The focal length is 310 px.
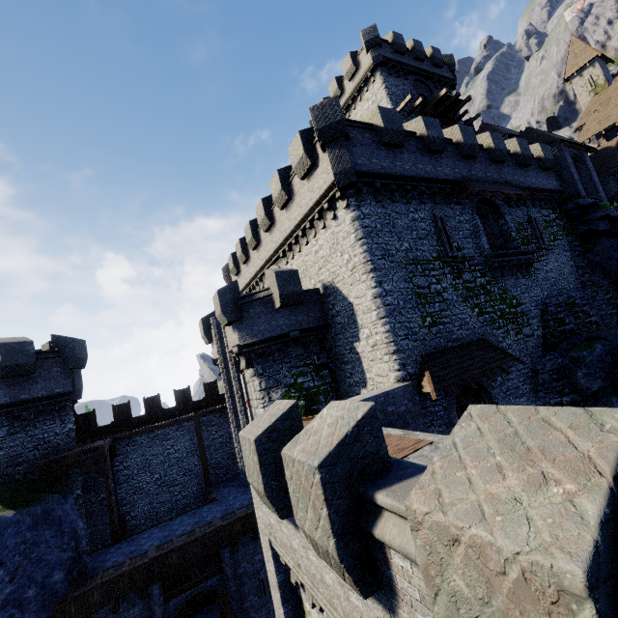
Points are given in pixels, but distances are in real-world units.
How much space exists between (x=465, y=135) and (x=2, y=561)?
29.4 m

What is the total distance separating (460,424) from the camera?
3182mm

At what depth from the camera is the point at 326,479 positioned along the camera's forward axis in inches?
165

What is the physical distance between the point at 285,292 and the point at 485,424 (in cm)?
1303

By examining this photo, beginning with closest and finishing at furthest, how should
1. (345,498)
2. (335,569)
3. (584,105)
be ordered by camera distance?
(345,498), (335,569), (584,105)

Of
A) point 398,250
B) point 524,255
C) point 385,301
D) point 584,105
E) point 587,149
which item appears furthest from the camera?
point 584,105

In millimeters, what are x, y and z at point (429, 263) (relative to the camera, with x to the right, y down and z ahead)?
(5815, -2218, 14945)

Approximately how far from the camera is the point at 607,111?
1398 inches

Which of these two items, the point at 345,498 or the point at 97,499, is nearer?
the point at 345,498

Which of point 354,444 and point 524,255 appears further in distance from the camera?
point 524,255

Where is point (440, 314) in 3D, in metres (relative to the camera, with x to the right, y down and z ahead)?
(6.15, 0.25, 14.42)

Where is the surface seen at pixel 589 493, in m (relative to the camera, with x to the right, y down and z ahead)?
(1.74, 1.14, 1.91)

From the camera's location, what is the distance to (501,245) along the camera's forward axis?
61.3 feet

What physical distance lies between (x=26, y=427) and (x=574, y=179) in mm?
40736

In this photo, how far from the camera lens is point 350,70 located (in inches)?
1131

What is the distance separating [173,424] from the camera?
21422 mm

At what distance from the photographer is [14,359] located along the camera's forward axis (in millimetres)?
16078

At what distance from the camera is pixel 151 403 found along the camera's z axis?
22.1 meters

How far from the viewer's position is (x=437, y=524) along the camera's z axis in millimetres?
2400

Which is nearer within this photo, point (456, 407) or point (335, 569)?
point (335, 569)

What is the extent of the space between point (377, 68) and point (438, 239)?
68.8 ft

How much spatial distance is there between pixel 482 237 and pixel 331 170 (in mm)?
9428

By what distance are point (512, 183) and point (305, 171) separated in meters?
13.3
